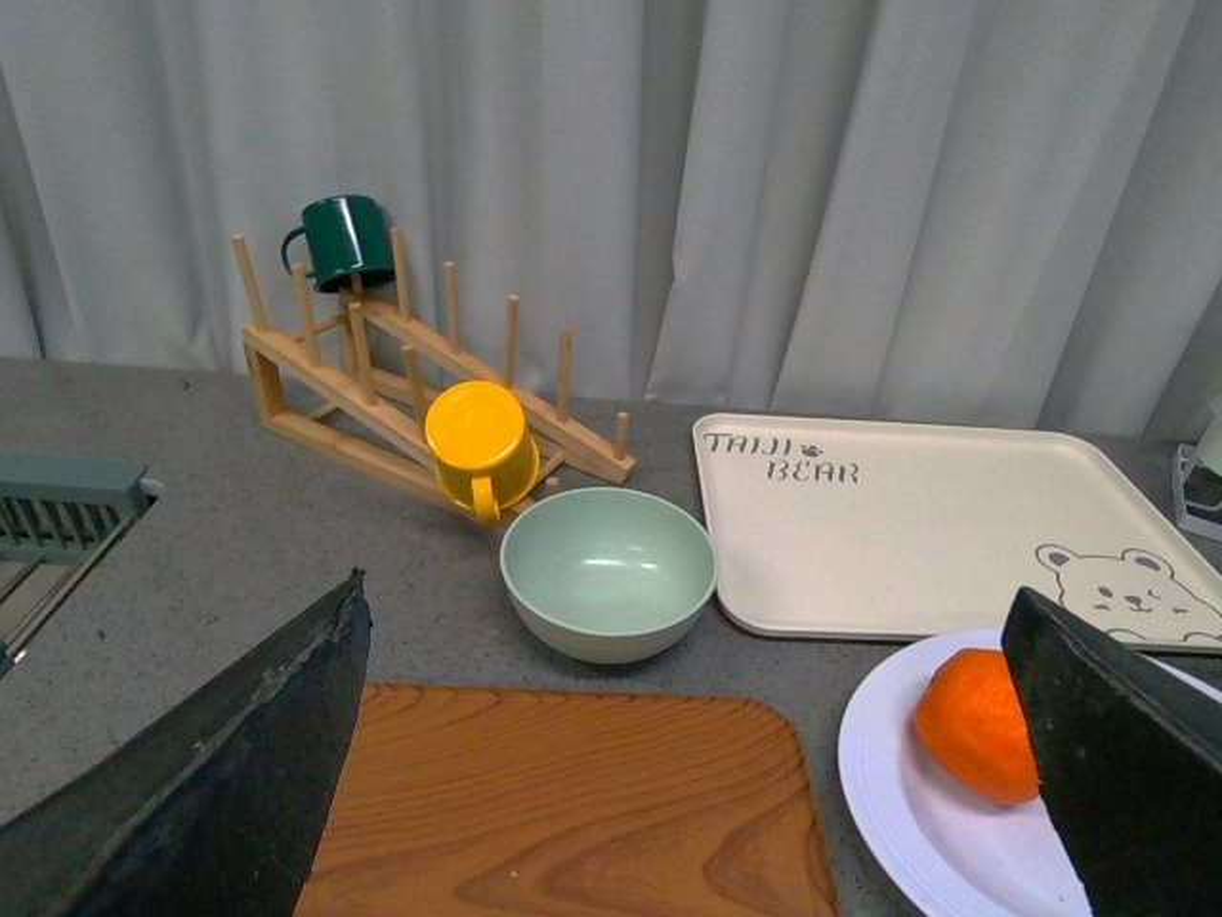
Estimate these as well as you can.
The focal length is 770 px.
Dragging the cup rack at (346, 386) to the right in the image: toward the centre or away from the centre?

Toward the centre.

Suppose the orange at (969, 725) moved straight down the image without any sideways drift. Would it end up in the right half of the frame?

Yes.

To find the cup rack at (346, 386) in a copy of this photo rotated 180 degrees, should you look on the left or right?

Right.

